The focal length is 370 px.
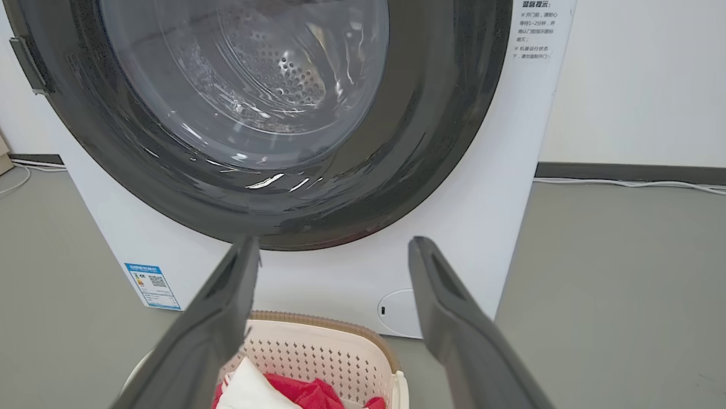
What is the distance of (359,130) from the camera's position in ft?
1.305

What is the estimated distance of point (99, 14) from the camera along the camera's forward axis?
1.230 ft

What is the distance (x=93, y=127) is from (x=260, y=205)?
0.221m

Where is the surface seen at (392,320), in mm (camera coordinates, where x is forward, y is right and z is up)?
(589, 46, -182)

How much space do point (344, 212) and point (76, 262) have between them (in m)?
0.743

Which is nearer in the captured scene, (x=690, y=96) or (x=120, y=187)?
(x=120, y=187)

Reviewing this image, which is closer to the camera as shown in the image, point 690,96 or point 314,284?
point 314,284

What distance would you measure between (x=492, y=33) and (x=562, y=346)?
529 mm

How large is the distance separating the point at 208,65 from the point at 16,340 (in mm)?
654

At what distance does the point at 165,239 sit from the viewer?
0.528m

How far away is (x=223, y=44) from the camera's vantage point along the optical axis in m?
0.413

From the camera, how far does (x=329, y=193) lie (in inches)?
17.08

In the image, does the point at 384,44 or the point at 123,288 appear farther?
the point at 123,288

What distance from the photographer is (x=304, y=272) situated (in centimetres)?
54.2

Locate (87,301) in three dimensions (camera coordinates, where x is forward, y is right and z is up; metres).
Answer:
(0.697, -0.556, -0.196)

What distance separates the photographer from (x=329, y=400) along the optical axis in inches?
18.40

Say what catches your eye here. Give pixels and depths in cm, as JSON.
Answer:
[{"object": "basket", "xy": [313, 351], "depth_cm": 48.8}]

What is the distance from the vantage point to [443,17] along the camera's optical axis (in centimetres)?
32.2
